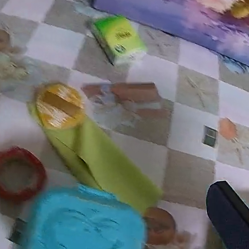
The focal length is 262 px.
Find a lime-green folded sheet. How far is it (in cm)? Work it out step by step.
Location: (105, 157)
Edges: (65, 129), (144, 210)
Apparent size = √((144 - 65)² + (210 - 129)²) = 113 px
True size ≈ 11.8 cm
Distance from the camera = focal length · true size / apparent size = 262 · 11.8 / 113 = 27.4 cm
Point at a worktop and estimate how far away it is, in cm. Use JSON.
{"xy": [198, 93], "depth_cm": 32.9}
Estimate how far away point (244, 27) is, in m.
0.328
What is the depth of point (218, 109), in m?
0.322
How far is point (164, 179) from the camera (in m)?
0.270
